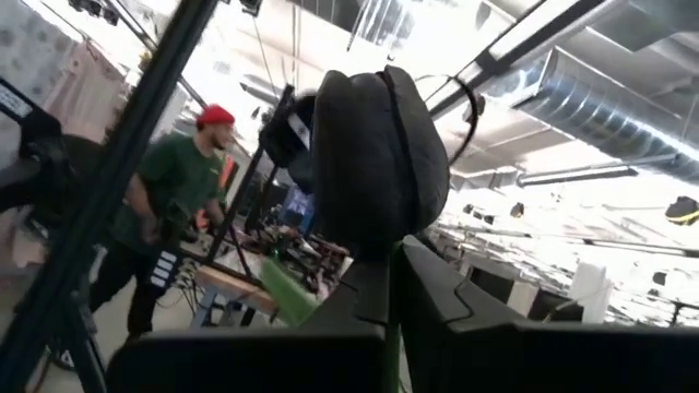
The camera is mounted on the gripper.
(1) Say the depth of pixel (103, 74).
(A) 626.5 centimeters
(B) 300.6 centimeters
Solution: (B)
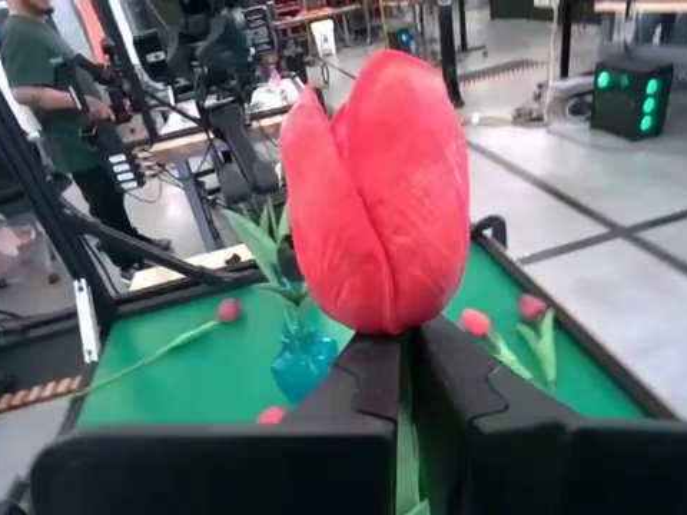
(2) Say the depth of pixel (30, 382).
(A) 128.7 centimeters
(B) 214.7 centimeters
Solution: (B)
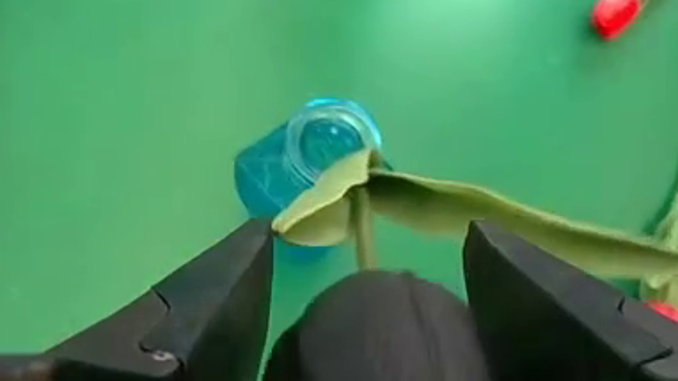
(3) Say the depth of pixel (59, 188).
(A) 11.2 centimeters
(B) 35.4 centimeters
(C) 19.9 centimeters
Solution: (B)
